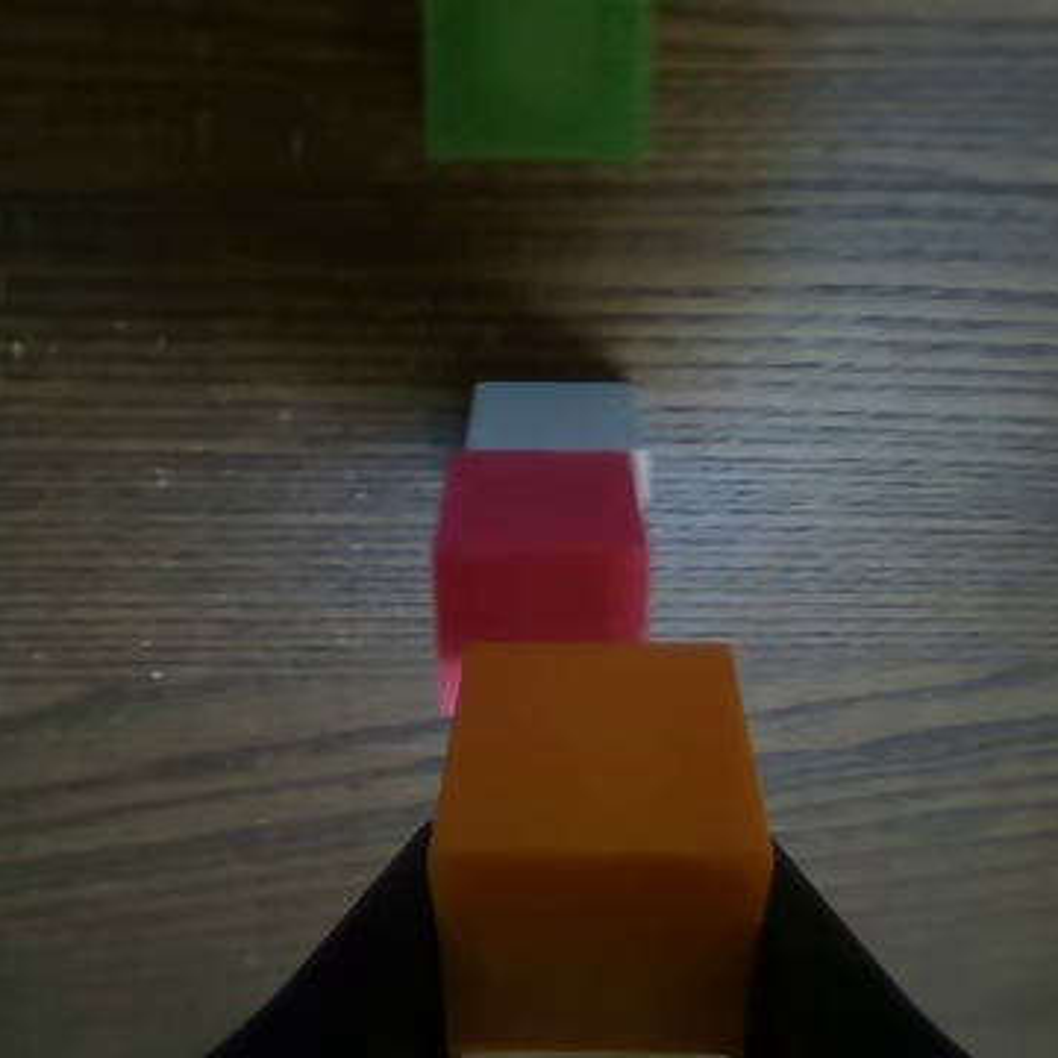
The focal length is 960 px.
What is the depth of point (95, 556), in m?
0.167
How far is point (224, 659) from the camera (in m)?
0.179
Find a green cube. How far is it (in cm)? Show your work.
Location: (539, 63)
Edges: (427, 80), (650, 80)
Span in the image = 650 - 427 = 223 px
Real span ~ 2.5 cm
Distance = focal length * real span / span in the image = 960 * 2.5 / 223 = 10.8 cm
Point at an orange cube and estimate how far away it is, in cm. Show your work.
Location: (598, 868)
Edges: (433, 849), (771, 849)
Span in the image = 771 - 433 = 338 px
Real span ~ 2.6 cm
Distance = focal length * real span / span in the image = 960 * 2.6 / 338 = 7.4 cm
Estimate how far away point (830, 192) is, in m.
0.142
